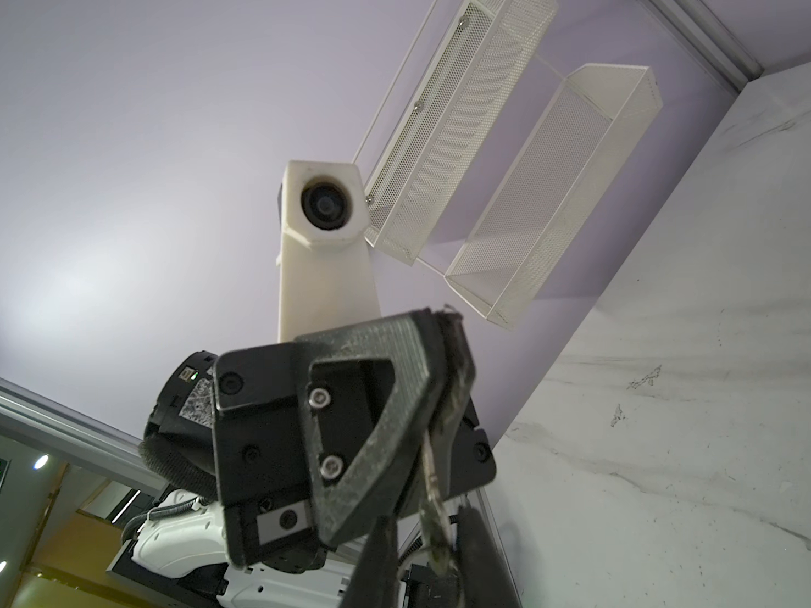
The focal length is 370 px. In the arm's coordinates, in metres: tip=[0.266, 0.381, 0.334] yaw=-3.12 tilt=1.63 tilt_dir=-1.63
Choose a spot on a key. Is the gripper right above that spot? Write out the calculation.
Key: at (434, 514)
Where the gripper would land: below the picture
Offset right in the picture ≈ 0.009 m
Offset up in the picture ≈ -0.004 m
Picture right, in the arm's axes = (cos(yaw), sin(yaw)) = (cos(-3.12), sin(-3.12)) = (-1.000, -0.022)
Picture up, in the arm's axes = (-sin(yaw), cos(yaw)) = (0.022, -1.000)
Move = offset right × picture right + offset up × picture up = 0.009 × (-1.000, -0.022) + (-0.004) × (0.022, -1.000) = (-0.009, 0.004) m
Target = tip + move = (0.266, 0.381) + (-0.009, 0.004) = (0.257, 0.385) m
Distance to move = √((-0.009)² + 0.004²) = 0.010 m
Lined up (within 0.02 m)? 0.010 < 0.02, so yes
